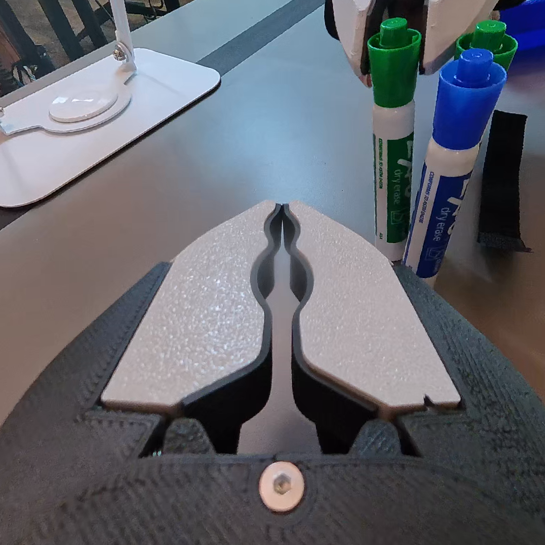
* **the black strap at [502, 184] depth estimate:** 0.224 metres
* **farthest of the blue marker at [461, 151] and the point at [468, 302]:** the point at [468, 302]
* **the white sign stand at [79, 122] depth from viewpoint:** 0.323 metres
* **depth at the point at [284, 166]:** 0.267 metres
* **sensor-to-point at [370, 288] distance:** 0.089 metres
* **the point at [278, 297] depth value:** 0.206 metres
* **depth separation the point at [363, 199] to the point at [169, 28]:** 0.210 metres
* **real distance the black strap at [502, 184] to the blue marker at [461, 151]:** 0.134 metres
